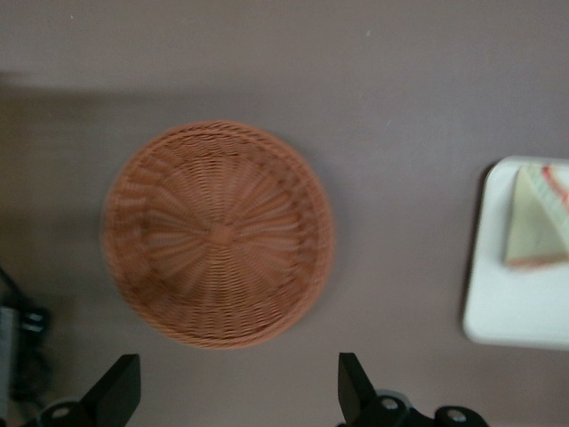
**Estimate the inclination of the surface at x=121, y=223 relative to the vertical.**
30°

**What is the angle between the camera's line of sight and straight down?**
7°

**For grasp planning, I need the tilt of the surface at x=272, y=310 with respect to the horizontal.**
54°

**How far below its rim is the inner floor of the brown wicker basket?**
4.7cm

